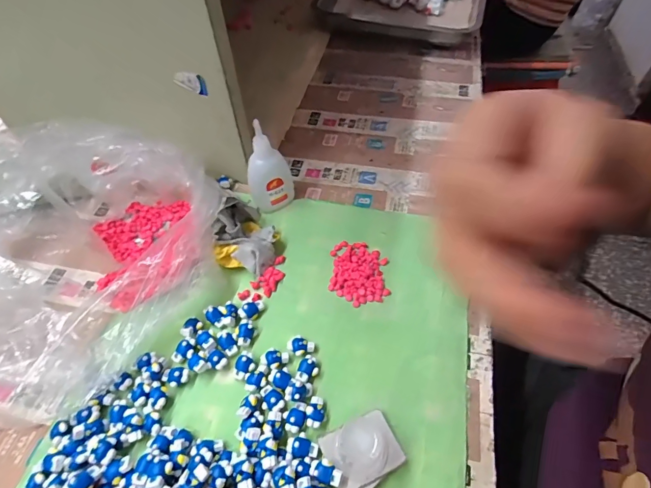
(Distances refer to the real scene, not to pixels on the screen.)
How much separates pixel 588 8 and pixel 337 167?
1.336 m

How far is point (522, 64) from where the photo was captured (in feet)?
2.673

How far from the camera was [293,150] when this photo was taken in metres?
0.466

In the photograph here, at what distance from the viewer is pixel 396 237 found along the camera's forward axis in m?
0.379

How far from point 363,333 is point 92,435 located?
21.1 centimetres

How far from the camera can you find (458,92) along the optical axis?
1.674 ft

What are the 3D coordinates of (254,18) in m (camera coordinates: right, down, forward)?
(-0.116, -0.369, 0.643)

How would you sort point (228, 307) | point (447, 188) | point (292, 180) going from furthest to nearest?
1. point (292, 180)
2. point (228, 307)
3. point (447, 188)

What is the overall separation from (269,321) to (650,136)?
32.9 centimetres

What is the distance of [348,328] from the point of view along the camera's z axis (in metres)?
0.322

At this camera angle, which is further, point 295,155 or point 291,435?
point 295,155

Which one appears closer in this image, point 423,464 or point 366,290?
point 423,464

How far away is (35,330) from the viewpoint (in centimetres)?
28.3

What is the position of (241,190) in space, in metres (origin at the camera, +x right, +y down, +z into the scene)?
(-0.094, -0.060, 0.432)

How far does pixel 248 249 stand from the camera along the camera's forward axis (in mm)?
348

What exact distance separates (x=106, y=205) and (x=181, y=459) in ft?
0.936

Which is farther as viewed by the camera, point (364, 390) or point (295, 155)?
point (295, 155)

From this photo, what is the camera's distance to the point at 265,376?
0.964ft

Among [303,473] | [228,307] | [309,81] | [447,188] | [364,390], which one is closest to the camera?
[447,188]

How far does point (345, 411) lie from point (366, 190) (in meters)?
0.232

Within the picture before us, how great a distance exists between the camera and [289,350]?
309mm

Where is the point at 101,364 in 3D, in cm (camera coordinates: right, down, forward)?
(-16.7, 9.1, 28.5)

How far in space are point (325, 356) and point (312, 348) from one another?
0.012 metres
